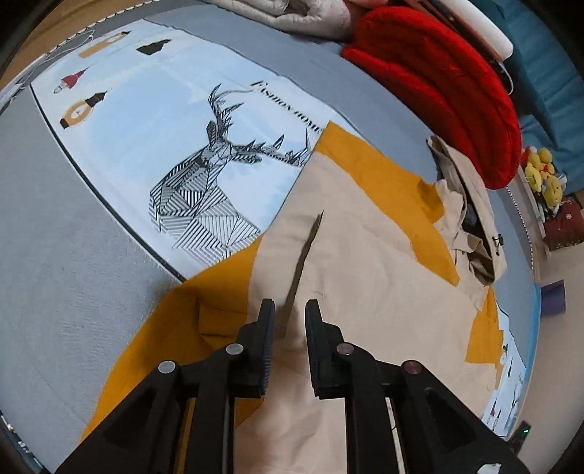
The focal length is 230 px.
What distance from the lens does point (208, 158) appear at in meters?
0.208

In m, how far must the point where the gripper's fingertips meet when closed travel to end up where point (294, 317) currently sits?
0.035

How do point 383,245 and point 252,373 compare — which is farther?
point 383,245

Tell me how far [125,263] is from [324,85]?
0.396m

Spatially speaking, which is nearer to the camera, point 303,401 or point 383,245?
point 303,401

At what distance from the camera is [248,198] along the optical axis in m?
0.213

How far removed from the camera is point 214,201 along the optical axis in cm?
20.0

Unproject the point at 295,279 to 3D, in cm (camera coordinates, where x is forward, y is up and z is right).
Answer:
(17.4, -2.5, 0.4)

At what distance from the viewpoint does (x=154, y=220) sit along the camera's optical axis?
17.4 cm

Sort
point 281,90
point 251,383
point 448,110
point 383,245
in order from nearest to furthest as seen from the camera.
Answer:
point 251,383 → point 383,245 → point 281,90 → point 448,110

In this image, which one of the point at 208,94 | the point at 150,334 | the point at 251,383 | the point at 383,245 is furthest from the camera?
the point at 208,94

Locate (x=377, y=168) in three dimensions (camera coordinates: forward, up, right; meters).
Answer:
(0.249, 0.098, 0.107)

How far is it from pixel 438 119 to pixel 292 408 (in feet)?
2.043

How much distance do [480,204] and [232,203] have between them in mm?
446

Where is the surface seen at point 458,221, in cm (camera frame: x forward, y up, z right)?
(27.0, 4.1, 25.6)

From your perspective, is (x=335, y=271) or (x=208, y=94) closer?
(x=335, y=271)

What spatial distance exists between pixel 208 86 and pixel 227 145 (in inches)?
4.61

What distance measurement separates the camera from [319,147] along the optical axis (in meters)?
0.232

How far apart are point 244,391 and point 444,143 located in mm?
552

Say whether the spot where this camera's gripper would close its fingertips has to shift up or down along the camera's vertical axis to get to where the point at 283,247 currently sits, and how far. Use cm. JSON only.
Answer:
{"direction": "up", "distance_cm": 3.5}

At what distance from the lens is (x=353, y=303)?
0.172m

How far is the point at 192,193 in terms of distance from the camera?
0.635 ft

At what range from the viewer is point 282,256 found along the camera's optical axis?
17.7 centimetres

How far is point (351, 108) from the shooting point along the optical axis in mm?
320

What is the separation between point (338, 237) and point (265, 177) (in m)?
0.102

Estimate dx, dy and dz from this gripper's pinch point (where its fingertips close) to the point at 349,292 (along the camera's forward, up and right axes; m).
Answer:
(0.042, -0.001, 0.047)

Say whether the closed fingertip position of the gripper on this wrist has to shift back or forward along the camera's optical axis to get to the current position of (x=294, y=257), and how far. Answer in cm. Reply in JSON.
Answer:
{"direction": "forward", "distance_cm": 4.8}
